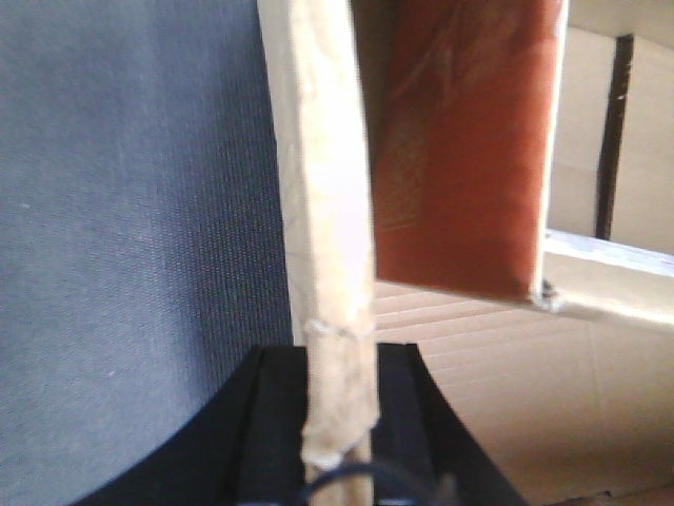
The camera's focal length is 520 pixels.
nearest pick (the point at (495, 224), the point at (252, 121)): the point at (495, 224)
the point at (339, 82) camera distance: 8.2 centimetres
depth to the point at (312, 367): 8.1 centimetres
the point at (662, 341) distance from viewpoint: 30.8 centimetres
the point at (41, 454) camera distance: 25.3 centimetres
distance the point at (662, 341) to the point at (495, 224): 23.4 centimetres
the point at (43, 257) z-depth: 25.2 centimetres
